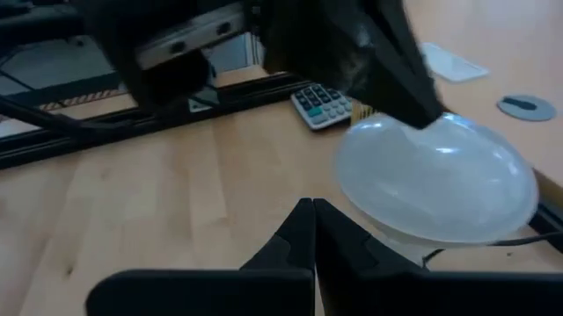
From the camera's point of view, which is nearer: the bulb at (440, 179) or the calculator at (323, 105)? Should be the bulb.
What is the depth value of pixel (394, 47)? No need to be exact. Close to 5 inches.
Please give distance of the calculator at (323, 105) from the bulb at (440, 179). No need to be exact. Somewhere around 14 inches.
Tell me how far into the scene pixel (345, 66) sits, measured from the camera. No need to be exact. Approximately 5 inches.
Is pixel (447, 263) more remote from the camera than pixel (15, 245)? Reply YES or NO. NO.
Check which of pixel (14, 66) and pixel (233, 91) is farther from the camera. Pixel (14, 66) is the farther one.
